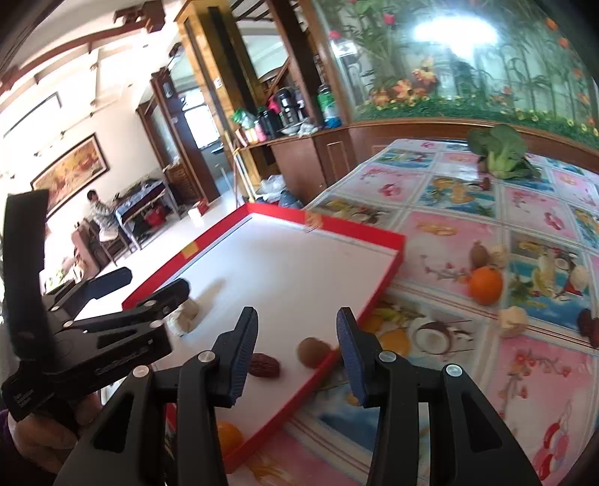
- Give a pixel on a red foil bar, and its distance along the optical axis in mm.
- I don't see any red foil bar in this image.
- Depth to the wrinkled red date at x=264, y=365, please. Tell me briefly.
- The camera is 156 mm from the wrinkled red date at x=264, y=365.
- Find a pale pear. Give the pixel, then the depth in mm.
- The camera can't see the pale pear from here.
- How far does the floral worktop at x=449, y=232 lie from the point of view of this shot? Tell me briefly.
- I'd estimate 234 mm.
